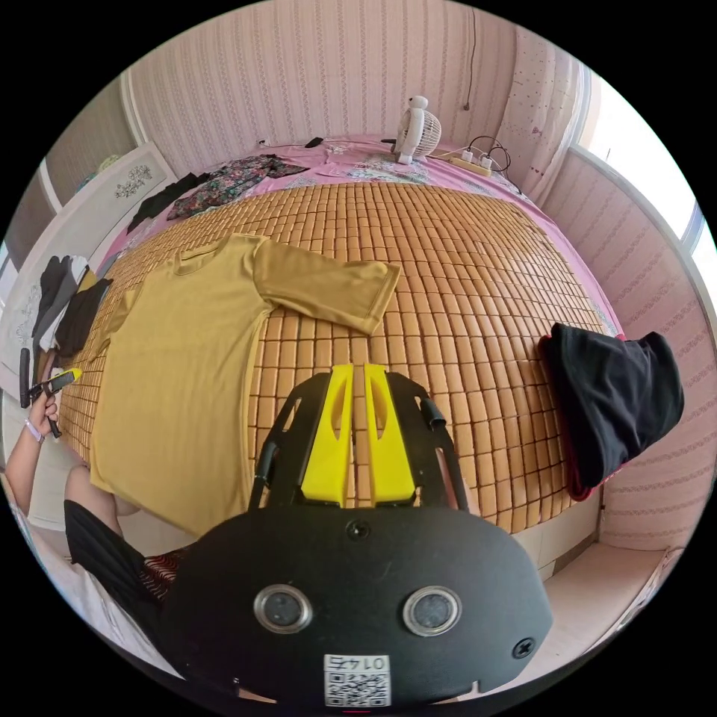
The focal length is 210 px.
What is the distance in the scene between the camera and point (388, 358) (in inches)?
9.75

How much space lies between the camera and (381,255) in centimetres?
32.0

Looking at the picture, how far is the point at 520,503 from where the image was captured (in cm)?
17.2

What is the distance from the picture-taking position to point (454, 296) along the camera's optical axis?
0.28m

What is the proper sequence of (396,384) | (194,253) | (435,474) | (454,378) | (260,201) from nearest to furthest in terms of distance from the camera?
(435,474), (396,384), (454,378), (194,253), (260,201)

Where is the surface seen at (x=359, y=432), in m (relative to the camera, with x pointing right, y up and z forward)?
(0.004, -0.071, 0.217)

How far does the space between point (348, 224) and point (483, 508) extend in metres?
0.50

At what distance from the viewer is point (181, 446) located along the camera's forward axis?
0.682 feet

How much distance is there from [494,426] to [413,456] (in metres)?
0.21

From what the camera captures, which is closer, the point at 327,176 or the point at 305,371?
the point at 305,371

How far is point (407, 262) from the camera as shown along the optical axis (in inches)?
12.25

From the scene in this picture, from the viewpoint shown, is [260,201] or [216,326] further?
[260,201]

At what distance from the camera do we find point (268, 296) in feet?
0.95

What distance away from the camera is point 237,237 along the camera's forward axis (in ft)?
1.16

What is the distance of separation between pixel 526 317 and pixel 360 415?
0.30 metres

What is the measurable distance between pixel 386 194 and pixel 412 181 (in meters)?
0.15

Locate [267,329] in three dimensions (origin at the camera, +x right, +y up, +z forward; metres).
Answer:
(-0.118, 0.047, 0.267)

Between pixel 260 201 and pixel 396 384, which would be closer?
pixel 396 384

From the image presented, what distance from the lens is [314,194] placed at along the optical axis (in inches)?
16.83

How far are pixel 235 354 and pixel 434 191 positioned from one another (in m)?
0.61

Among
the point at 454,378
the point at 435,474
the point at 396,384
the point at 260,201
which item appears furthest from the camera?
the point at 260,201

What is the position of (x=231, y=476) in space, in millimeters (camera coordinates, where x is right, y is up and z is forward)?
(-142, -127, 196)

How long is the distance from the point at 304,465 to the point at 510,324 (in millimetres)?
331
